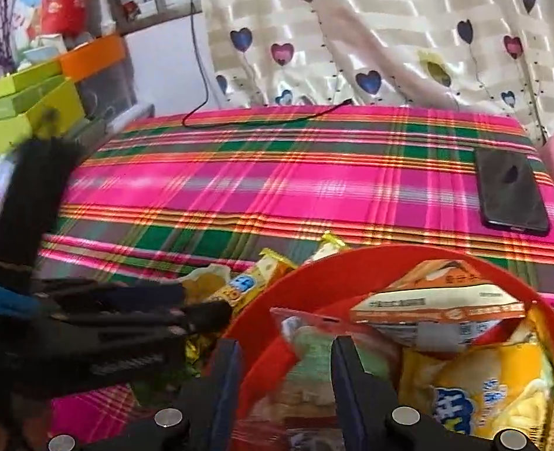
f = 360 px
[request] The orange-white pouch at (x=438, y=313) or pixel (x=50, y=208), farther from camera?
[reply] The orange-white pouch at (x=438, y=313).
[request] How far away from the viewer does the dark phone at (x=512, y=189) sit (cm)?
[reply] 33.0 centimeters.
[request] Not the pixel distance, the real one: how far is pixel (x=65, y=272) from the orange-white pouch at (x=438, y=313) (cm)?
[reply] 37.8 centimeters.
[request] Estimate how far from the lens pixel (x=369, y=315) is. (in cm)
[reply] 17.0 centimeters.
